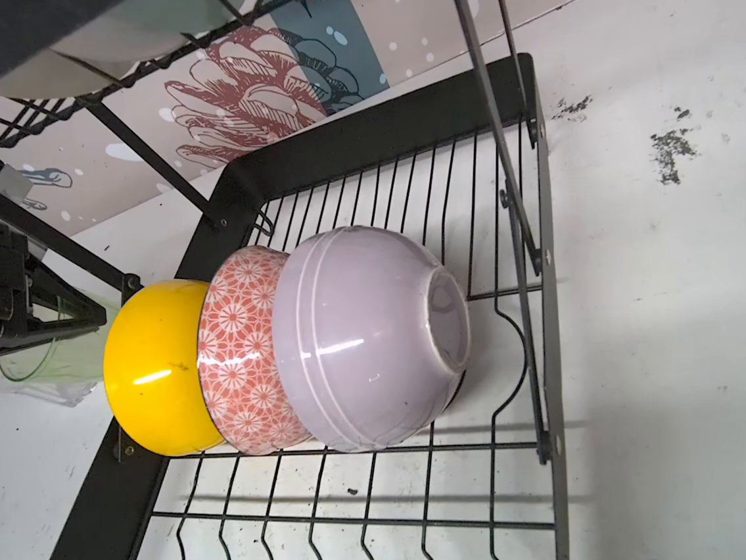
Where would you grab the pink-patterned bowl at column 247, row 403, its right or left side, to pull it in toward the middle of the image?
right
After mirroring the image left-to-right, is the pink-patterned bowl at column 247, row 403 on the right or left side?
right
